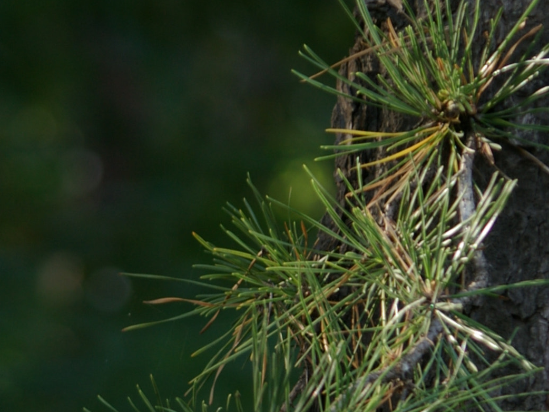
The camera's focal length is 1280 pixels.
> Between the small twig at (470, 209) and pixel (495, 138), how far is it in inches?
They're about 1.8in apart.
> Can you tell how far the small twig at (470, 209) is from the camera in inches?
I'd say 22.2in.
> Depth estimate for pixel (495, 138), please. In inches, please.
The depth is 23.1in.
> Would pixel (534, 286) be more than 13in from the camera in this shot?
yes
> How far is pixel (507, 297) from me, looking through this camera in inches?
23.5in or so.
